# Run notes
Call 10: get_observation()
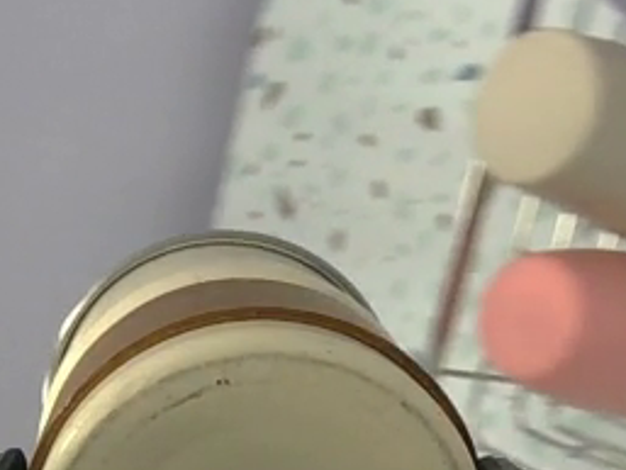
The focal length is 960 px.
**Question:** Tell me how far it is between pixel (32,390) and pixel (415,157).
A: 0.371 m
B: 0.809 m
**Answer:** A: 0.371 m

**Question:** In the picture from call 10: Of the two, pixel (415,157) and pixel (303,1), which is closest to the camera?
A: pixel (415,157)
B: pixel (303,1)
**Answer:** A: pixel (415,157)

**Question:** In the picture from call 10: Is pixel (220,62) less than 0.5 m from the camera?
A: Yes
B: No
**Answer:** B: No

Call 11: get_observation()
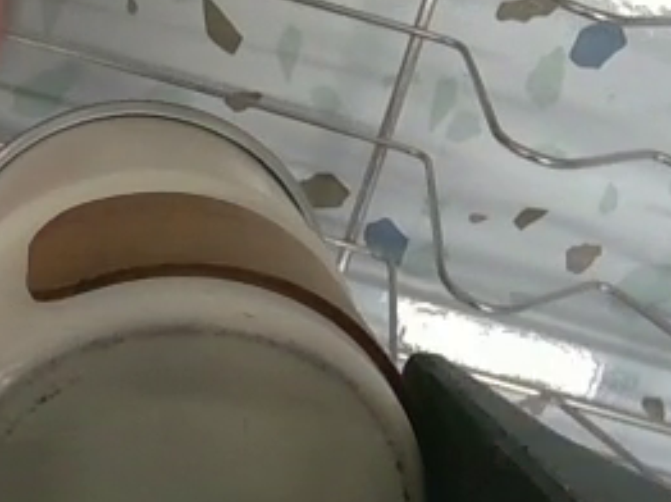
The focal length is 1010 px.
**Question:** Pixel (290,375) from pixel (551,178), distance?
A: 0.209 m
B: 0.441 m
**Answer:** A: 0.209 m

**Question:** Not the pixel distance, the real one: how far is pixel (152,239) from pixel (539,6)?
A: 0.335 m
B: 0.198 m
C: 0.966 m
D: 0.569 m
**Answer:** B: 0.198 m

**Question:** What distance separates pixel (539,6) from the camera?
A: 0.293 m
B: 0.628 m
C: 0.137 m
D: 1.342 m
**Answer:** A: 0.293 m

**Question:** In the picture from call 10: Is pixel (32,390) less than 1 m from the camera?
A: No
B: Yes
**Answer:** B: Yes

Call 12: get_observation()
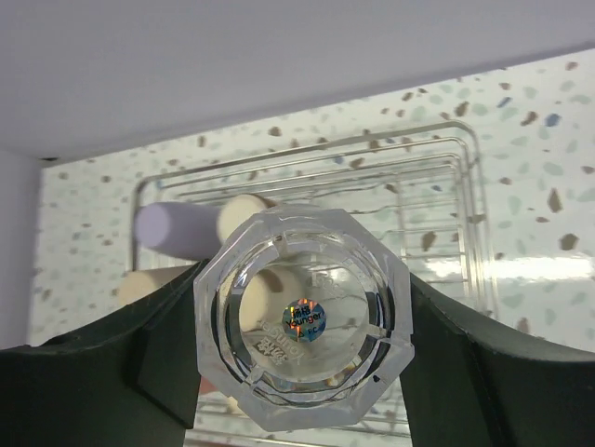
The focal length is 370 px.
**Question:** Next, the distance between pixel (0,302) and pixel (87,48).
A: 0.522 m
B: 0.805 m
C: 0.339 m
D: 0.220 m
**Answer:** A: 0.522 m

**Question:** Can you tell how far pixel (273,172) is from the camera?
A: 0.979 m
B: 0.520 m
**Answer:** B: 0.520 m

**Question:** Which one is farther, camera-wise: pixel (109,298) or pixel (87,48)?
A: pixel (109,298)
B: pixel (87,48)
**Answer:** A: pixel (109,298)

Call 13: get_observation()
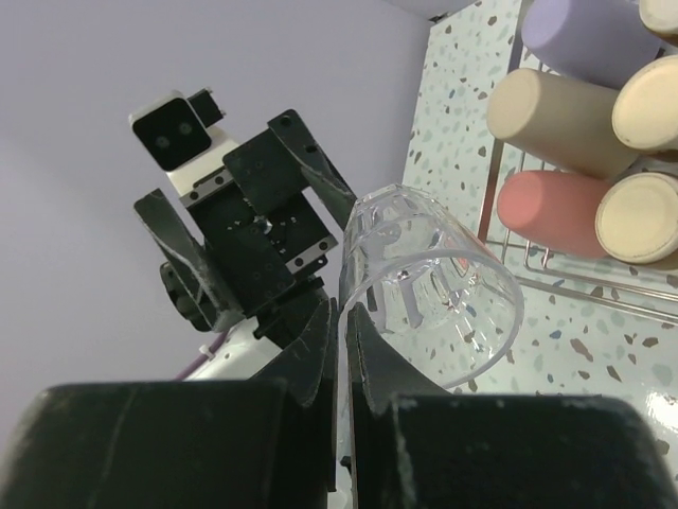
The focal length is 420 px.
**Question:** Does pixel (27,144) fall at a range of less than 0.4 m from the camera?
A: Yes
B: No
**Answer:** B: No

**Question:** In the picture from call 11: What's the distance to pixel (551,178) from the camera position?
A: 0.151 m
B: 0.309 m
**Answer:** B: 0.309 m

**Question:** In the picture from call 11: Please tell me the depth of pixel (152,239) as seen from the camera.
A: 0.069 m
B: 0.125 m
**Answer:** B: 0.125 m

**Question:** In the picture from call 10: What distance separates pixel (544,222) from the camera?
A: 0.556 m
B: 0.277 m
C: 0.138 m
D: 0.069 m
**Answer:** A: 0.556 m

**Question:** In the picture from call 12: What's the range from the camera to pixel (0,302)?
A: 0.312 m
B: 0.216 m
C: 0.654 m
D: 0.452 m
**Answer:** C: 0.654 m

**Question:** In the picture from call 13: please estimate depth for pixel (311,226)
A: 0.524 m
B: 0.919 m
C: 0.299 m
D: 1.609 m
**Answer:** C: 0.299 m

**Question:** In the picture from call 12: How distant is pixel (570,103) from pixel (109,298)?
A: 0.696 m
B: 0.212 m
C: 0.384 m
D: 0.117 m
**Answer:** A: 0.696 m

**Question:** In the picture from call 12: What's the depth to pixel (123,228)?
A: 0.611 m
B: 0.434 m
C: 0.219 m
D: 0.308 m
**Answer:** A: 0.611 m

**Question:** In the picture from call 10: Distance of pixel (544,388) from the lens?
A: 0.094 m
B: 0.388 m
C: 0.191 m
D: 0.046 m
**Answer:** B: 0.388 m

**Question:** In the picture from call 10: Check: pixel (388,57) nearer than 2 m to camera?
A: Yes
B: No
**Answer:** A: Yes

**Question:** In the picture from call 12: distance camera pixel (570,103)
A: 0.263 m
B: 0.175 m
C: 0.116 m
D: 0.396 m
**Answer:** D: 0.396 m

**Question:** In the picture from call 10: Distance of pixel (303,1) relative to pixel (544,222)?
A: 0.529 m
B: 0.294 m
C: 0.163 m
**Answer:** B: 0.294 m

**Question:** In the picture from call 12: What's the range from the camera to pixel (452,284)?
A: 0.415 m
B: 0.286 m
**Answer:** A: 0.415 m

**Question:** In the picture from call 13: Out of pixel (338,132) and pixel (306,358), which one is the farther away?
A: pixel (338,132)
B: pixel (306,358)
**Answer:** A: pixel (338,132)

